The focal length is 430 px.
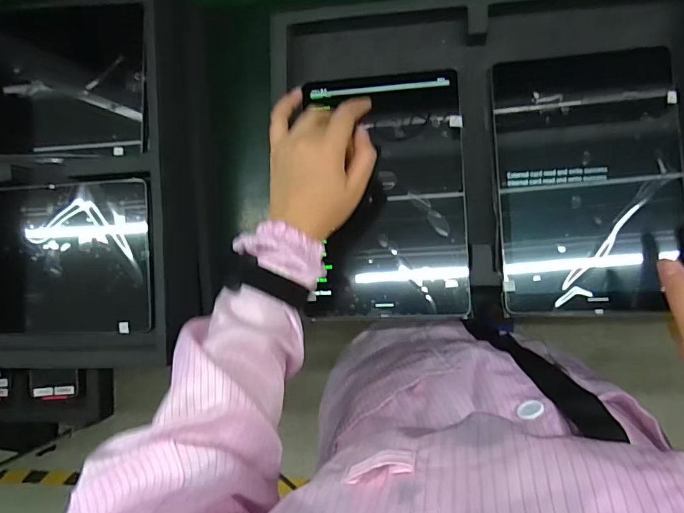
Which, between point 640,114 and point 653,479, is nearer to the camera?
point 653,479

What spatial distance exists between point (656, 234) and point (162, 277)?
517 millimetres

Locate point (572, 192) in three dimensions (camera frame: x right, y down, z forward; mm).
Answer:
(224, -62, 417)

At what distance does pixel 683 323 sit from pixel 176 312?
0.466 metres

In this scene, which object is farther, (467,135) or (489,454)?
(467,135)

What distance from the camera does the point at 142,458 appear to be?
272mm

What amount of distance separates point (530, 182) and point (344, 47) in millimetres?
248

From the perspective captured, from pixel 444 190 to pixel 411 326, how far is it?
0.234m

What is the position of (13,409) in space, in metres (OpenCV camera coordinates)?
(-0.502, 0.235, 0.668)

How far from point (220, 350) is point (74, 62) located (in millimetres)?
701

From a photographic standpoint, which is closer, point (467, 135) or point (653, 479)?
point (653, 479)

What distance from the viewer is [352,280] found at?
0.442 m

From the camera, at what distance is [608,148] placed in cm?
41.2

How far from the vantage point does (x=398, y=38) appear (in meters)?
0.474

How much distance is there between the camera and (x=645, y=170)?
0.410 meters

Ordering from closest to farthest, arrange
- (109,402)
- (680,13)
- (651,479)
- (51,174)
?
(651,479)
(680,13)
(51,174)
(109,402)

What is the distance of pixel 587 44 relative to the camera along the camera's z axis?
0.428 metres

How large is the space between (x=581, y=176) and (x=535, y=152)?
4.9 cm

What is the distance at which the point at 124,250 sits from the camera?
1.582ft

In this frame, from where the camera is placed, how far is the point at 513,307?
418 millimetres

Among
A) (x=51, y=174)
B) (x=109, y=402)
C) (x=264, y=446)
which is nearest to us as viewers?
(x=264, y=446)

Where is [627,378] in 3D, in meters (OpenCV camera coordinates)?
(0.760, 0.324, 1.145)

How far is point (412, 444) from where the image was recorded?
0.696 ft
